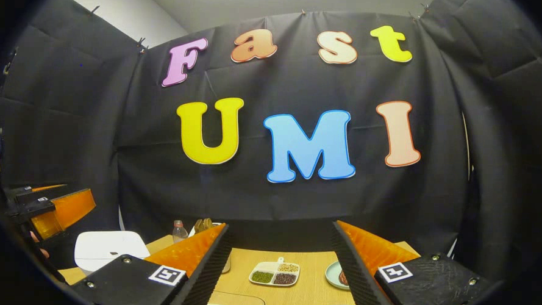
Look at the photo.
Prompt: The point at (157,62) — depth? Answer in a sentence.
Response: The range from the camera to the point at (157,62) is 937 millimeters.

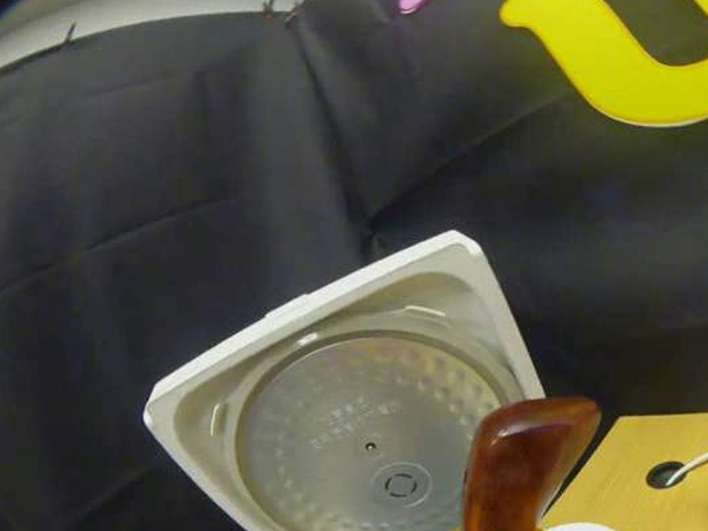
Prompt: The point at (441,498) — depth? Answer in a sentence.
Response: The range from the camera to the point at (441,498) is 240 millimeters.

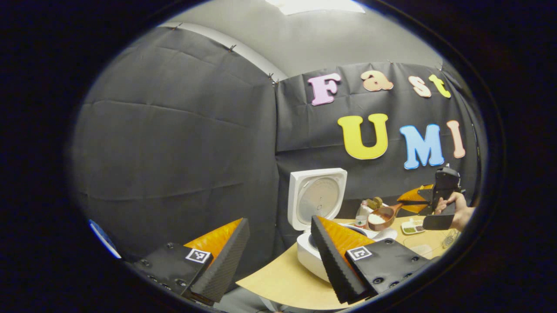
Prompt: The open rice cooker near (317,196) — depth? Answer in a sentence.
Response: The range from the camera to the open rice cooker near (317,196) is 486 millimeters.

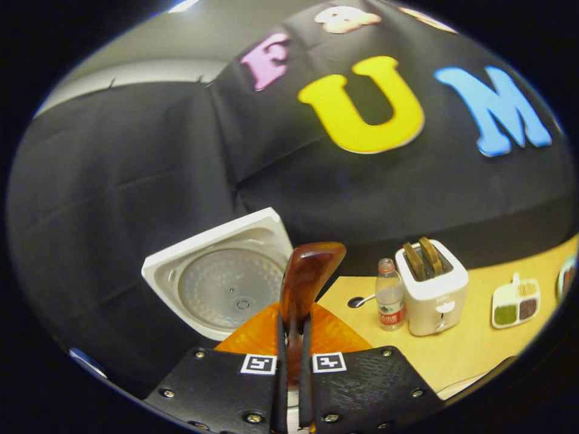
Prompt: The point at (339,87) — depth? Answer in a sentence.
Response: The range from the camera to the point at (339,87) is 429 millimeters.

